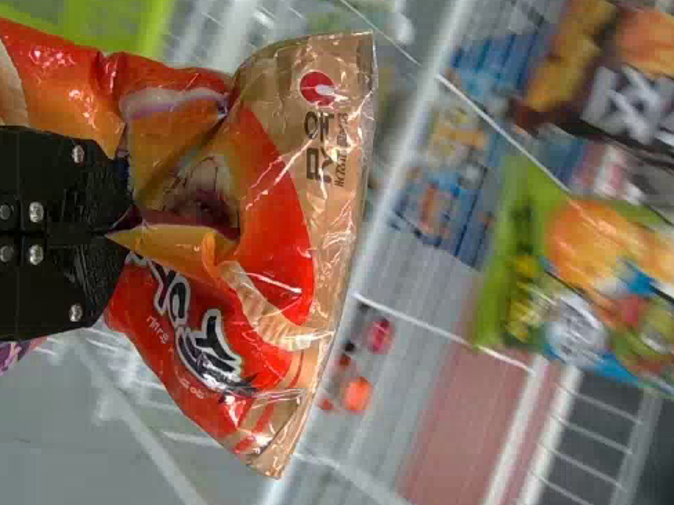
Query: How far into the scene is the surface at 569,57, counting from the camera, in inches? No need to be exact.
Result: I'd say 17 in.
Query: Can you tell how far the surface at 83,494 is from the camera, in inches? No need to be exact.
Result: Around 21 in.
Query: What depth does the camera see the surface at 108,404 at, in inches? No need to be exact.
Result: I'd estimate 21 in.
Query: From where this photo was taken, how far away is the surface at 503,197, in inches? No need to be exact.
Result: About 18 in.
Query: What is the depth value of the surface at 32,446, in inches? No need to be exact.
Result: It's 19 in away.
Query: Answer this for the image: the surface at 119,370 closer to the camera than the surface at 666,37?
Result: no
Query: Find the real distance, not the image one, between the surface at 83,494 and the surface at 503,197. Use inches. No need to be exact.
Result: Roughly 19 in in a straight line.
